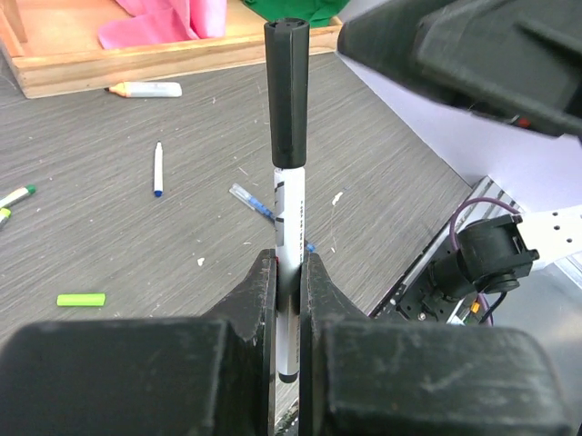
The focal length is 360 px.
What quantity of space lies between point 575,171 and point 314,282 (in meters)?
0.72

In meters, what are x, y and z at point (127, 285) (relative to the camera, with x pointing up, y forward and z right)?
(-0.072, 0.383, -0.177)

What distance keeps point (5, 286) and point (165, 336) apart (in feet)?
1.35

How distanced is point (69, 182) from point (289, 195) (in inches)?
15.77

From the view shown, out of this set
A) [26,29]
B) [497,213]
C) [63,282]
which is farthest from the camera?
[497,213]

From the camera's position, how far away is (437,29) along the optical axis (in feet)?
0.35

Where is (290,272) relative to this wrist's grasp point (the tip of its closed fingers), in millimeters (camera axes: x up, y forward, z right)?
(-1, -24, 2)

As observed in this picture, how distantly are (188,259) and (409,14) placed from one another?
1.142 ft

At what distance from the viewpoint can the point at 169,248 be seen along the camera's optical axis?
1.379ft

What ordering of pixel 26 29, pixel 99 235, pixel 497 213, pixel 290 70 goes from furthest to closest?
pixel 497 213
pixel 26 29
pixel 99 235
pixel 290 70

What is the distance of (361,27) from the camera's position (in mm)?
147

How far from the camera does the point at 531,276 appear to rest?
0.63 metres

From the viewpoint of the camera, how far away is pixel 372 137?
2.171 ft

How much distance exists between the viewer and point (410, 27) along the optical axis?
155 millimetres

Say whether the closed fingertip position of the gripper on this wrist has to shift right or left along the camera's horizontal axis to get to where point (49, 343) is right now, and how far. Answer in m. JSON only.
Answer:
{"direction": "left", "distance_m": 0.020}

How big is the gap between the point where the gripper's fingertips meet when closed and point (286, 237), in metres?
0.03

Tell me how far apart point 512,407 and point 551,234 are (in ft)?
1.54

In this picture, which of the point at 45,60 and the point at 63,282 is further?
the point at 45,60

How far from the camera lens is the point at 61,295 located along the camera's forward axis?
1.138 feet

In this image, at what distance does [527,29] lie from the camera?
11.5 centimetres

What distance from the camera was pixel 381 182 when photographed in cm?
61.1

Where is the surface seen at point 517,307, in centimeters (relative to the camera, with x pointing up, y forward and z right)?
(-14.5, 57.9, 37.3)

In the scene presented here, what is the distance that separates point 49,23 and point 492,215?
2.597ft

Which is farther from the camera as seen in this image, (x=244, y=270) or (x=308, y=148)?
(x=308, y=148)

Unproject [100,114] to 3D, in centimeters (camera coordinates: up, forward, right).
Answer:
(14.1, 47.3, -25.5)

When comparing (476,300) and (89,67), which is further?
(476,300)

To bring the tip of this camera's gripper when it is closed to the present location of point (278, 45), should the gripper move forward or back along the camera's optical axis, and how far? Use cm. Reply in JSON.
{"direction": "back", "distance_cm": 5.8}
